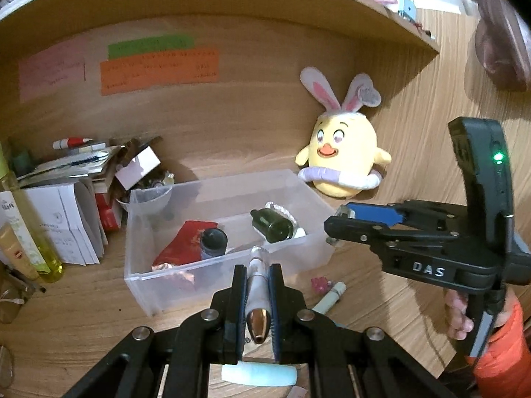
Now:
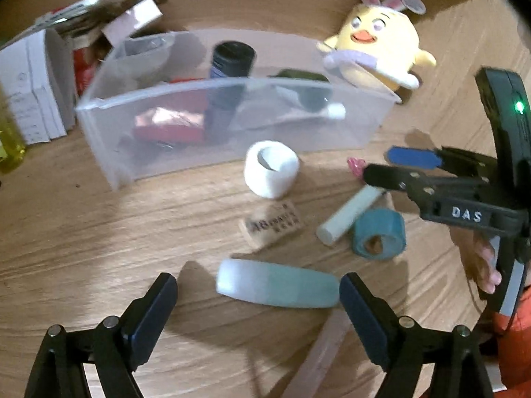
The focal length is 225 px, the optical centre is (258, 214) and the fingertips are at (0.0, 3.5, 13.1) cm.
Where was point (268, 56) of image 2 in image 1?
[249, 189]
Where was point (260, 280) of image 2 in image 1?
[246, 372]
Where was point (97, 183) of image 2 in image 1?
[135, 309]
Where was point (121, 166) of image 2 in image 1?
[153, 303]
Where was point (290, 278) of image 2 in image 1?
[264, 370]
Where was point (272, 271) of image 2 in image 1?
[253, 367]
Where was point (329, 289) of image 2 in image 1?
[289, 374]
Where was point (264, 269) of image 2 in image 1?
[249, 366]
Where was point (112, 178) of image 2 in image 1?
[147, 309]
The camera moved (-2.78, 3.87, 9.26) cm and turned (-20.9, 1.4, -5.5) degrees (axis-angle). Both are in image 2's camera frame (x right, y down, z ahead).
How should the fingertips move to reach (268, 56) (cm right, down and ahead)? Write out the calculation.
In image 1: (249, 189)
Lens distortion: too large to triangulate
Depth by eye ~ 24.0 cm
Right of the camera ~ 1.4 cm
Down from the camera ~ -20.4 cm
From the fingertips = (right, down, depth) - fingertips = (1.4, -20.4, 24.0) - (0.0, 3.5, 13.1) = (1.4, -23.9, 10.9) cm
Is that point where the fingertips would close? no
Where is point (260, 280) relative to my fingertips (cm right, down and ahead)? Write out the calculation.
In image 1: (246, 372)
Lens distortion: too large to triangulate
Depth by eye ~ 11.7 cm
Right of the camera ~ 0.1 cm
Down from the camera ~ 3.6 cm
From the fingertips = (right, down, depth) - fingertips = (0.1, 3.6, 11.7) - (0.0, 3.5, 13.1) = (0.1, 0.1, -1.4) cm
Is that point where the fingertips would close? yes
